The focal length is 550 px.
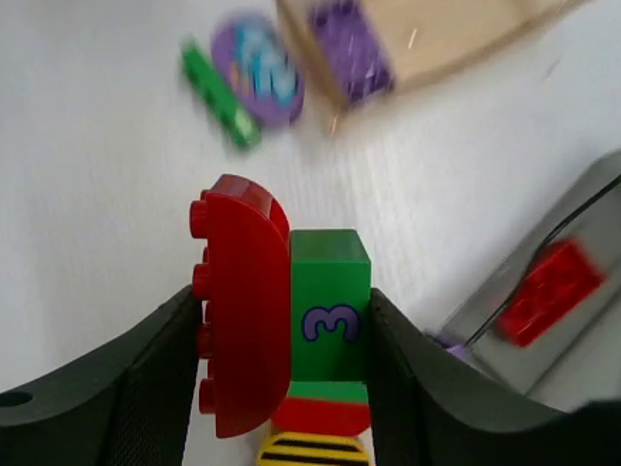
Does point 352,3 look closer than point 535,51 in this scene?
Yes

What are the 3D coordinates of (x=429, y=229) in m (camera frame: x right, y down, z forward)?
(0.073, -0.002, 0.340)

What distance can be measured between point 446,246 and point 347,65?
0.123 meters

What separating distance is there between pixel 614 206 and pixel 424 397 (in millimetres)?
322

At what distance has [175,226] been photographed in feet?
1.089

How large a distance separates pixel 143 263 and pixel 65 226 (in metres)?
0.051

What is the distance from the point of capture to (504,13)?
35.0 centimetres

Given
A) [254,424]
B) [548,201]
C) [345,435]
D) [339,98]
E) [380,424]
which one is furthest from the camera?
[548,201]

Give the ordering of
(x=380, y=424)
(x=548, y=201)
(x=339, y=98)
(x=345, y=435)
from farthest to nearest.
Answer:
(x=548, y=201) → (x=339, y=98) → (x=345, y=435) → (x=380, y=424)

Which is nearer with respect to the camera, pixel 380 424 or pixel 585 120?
pixel 380 424

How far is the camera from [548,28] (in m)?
0.351

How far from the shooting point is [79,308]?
32.6 centimetres

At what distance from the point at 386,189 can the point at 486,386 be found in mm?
261

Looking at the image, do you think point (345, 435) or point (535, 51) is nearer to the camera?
point (345, 435)

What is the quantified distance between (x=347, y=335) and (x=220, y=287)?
0.032 m

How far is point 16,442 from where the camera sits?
0.053 m

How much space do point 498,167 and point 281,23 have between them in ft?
0.530

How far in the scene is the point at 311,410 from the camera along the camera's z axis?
29.9 cm

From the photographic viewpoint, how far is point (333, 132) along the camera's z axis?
33.9cm

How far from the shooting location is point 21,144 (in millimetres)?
330

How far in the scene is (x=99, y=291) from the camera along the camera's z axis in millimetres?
327

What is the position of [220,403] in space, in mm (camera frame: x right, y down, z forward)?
(-22, 42, 135)

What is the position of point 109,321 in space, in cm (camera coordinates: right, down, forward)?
(-12.0, 5.2, 32.7)
